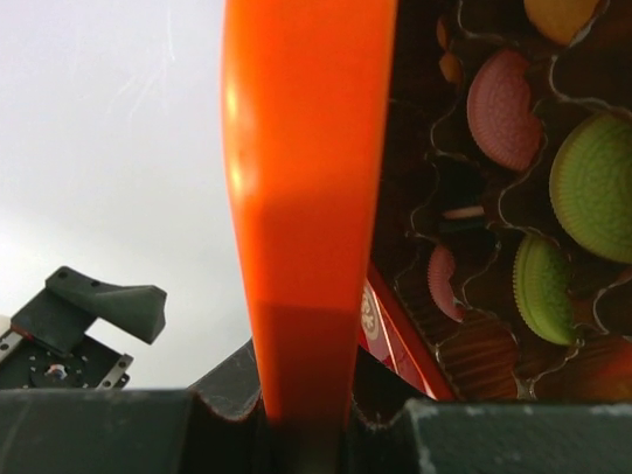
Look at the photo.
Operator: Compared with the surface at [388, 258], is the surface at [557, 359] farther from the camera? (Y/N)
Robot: N
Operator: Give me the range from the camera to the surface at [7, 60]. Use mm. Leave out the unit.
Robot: 569
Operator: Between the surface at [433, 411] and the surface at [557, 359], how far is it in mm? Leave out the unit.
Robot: 148
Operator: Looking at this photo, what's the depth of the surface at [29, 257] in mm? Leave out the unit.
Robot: 682
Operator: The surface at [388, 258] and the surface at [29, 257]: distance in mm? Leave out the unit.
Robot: 640
